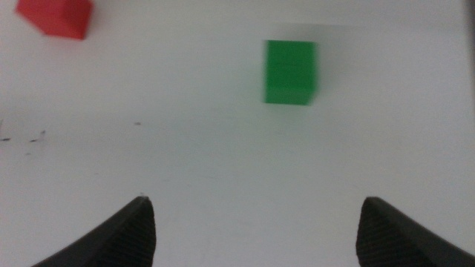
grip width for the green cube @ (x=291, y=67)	1.9in.
